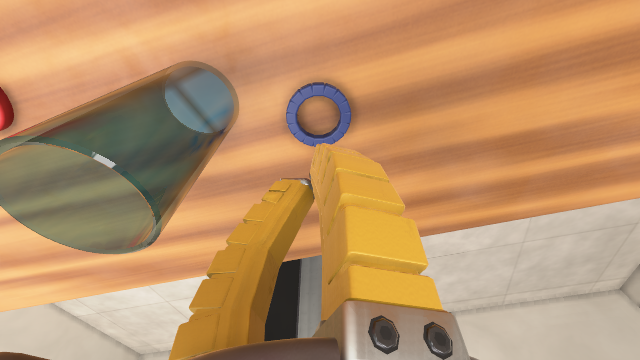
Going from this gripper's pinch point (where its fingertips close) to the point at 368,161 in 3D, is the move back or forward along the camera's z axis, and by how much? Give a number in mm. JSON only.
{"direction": "back", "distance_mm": 60}

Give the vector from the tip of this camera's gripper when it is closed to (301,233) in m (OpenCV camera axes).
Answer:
(-0.020, 0.055, 0.123)

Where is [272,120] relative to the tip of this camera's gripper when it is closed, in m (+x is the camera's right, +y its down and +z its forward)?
(-0.036, -0.049, 0.049)

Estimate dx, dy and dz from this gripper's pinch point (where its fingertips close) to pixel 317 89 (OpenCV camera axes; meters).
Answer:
(-0.001, -0.065, 0.028)

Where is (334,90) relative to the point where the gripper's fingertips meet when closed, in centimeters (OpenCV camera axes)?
(1.0, -6.4, 2.9)

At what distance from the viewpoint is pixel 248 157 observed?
20.9cm

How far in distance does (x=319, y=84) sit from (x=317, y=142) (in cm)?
4.3

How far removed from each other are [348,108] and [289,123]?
45mm

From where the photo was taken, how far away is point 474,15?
153 mm

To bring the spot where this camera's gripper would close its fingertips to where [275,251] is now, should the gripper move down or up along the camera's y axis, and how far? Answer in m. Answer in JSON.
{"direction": "down", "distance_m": 0.028}

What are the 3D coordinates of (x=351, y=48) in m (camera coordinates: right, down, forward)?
(0.021, -0.086, 0.162)

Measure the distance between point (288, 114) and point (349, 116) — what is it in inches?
1.75

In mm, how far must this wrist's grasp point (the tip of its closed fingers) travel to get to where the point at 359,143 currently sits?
77

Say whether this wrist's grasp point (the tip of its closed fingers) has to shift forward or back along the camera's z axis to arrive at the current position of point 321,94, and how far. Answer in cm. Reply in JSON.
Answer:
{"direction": "forward", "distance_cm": 3.0}

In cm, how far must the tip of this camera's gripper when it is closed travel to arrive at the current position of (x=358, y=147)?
7.7

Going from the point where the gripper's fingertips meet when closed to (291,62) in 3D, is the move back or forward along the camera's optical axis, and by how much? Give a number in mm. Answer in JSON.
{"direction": "forward", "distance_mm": 25}

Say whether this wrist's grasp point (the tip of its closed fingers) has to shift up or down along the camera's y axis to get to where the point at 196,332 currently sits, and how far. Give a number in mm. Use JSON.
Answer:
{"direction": "down", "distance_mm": 46}

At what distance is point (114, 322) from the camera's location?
1967 mm

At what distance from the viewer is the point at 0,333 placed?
1.515 meters

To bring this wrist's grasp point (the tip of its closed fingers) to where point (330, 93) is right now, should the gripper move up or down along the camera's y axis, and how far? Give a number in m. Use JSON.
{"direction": "up", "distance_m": 0.063}
